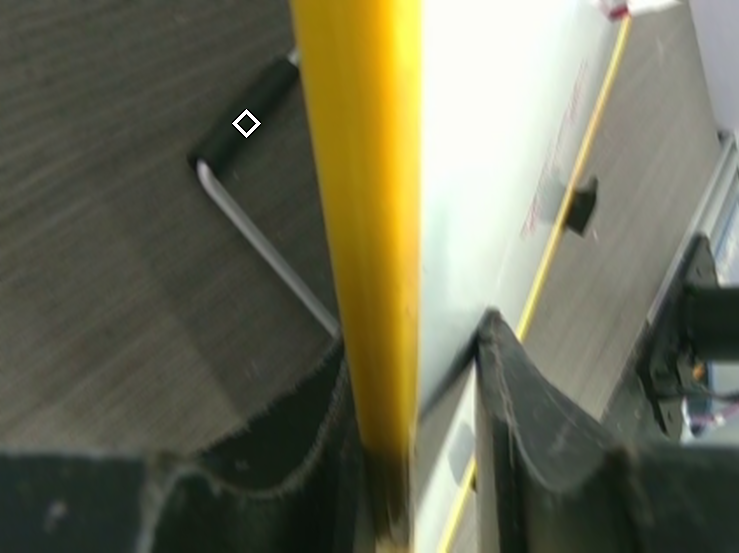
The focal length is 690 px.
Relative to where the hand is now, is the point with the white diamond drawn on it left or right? Easy: left.
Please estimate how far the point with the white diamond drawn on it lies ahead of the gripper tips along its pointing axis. 9.0 centimeters more.
